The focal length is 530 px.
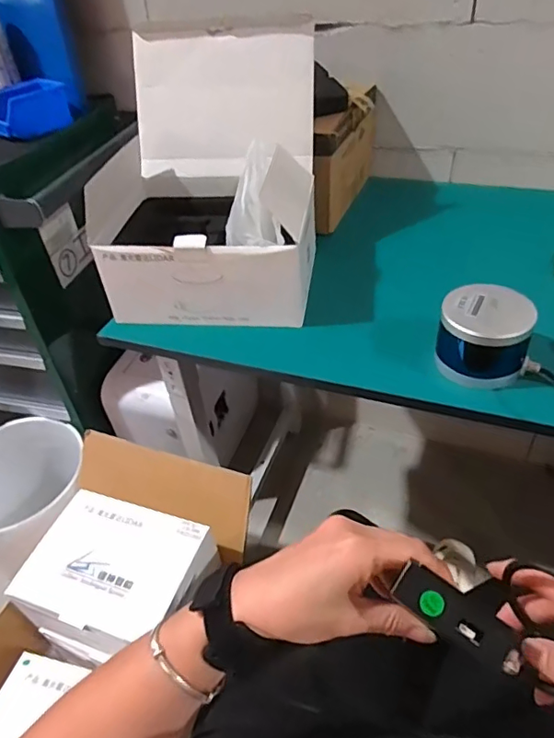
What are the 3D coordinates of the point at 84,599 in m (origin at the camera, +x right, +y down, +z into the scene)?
(-0.300, 0.359, 0.831)

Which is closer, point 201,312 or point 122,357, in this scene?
point 201,312

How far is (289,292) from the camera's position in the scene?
67.8 cm

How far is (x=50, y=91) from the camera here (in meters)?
0.985

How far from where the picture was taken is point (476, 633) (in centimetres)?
29.7

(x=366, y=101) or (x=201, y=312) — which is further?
(x=366, y=101)

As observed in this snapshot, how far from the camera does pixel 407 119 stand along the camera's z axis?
966 mm

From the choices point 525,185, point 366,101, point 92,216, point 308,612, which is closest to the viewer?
point 308,612

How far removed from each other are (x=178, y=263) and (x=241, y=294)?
0.287ft

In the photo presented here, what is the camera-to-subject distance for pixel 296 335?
737 mm

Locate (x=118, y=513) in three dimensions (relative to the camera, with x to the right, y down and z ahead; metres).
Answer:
(-0.276, 0.250, 0.927)

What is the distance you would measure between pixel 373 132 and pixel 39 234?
632 millimetres

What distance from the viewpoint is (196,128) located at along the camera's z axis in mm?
748

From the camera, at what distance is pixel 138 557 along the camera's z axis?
0.868 metres

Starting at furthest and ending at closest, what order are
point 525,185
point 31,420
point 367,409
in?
point 367,409 > point 31,420 > point 525,185

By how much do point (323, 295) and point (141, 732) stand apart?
0.567m

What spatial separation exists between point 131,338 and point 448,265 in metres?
0.484

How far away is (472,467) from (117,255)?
3.906 feet

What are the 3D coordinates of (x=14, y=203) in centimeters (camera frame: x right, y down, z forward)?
(-41.6, -26.2, 84.5)

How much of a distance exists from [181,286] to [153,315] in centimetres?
6.8

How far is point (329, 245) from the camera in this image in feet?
2.833

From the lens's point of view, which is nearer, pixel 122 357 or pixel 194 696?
pixel 194 696

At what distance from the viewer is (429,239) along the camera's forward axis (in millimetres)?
867
